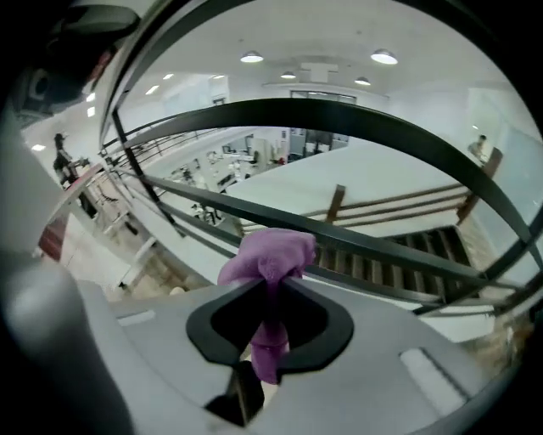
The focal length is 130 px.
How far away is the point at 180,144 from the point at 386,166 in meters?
4.687

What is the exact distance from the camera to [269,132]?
6.833 m

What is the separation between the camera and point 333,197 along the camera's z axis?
5.287 ft

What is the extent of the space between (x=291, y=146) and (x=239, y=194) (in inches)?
245.09

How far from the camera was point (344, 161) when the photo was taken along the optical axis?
4.495ft

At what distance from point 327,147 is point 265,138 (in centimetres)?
369.8

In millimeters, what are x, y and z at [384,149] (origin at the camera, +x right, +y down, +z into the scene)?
(1211, -714, 1062)

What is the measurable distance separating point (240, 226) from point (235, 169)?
3169mm

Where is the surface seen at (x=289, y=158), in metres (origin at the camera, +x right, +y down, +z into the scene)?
(0.935, -3.537, 7.770)

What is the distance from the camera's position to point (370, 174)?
130.5 cm

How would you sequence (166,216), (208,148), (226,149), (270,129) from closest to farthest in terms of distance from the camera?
(166,216) → (208,148) → (270,129) → (226,149)

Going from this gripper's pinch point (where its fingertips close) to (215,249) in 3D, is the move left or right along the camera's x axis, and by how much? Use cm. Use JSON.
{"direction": "left", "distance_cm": 27.4}

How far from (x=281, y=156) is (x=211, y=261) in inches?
312.06

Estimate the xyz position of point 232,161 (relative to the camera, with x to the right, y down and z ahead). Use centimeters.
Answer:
(-183.3, -220.7, 506.4)

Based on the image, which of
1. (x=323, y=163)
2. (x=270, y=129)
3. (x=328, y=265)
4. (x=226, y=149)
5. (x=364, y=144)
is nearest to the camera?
(x=364, y=144)

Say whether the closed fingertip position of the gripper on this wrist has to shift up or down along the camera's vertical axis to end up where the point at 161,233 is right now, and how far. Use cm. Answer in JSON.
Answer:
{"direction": "down", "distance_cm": 10.9}

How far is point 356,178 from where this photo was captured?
142.0 cm

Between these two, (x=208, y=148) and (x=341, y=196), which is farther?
(x=208, y=148)

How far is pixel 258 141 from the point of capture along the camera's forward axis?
721.8 cm

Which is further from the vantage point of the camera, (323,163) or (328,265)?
(328,265)

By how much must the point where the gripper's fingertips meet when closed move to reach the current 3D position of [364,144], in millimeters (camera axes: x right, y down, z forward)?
(1003, -821, 1046)

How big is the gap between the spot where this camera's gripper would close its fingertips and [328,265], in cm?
211.3

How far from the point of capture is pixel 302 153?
7.292 meters

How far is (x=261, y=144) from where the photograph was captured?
23.936 feet

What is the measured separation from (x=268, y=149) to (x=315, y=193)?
6.936 metres

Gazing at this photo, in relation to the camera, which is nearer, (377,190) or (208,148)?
(377,190)

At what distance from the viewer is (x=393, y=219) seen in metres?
1.415
